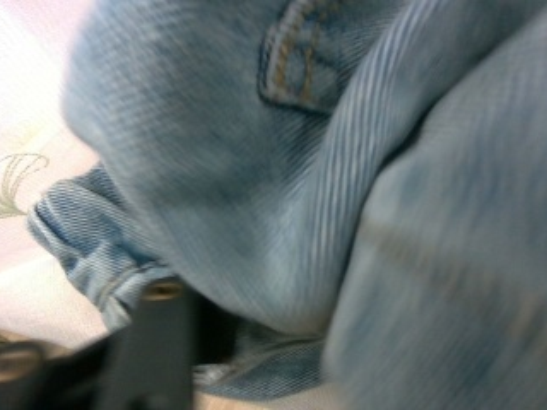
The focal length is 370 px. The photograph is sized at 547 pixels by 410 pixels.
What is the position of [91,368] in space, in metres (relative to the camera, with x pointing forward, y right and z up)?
(0.065, -0.032, -0.029)

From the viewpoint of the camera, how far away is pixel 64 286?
7.07 inches

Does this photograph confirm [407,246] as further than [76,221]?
No

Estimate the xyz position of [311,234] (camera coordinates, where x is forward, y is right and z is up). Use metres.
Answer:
(0.069, 0.007, -0.006)

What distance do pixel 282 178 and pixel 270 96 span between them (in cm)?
1.6

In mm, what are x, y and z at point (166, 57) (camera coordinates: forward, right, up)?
(66, -19, 26)

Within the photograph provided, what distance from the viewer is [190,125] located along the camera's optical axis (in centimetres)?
6.9

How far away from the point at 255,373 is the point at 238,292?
0.03 m

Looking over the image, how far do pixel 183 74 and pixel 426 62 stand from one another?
0.04 meters

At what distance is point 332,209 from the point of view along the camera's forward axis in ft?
0.22

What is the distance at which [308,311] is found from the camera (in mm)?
72

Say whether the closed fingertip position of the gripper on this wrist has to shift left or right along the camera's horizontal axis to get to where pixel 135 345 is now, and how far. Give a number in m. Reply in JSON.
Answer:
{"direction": "left", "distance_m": 0.032}

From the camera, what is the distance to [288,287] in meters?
0.07

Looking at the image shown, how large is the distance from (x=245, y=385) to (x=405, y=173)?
6.4cm

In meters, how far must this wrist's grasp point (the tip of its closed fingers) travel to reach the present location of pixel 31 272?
0.14

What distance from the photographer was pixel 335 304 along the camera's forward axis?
71 millimetres

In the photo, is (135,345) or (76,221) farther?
(76,221)

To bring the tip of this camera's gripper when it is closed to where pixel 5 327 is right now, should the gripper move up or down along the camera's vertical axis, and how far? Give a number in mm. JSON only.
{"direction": "down", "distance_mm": 55}

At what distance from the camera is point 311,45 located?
0.07m

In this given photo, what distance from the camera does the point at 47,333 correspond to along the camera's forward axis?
0.18 metres

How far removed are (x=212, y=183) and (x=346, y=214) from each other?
0.03 metres

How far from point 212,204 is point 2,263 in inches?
6.33

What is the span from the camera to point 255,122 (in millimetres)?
73

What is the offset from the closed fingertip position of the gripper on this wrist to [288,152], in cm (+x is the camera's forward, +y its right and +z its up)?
(-3.8, -0.6, 1.8)

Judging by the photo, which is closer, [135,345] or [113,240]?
[135,345]
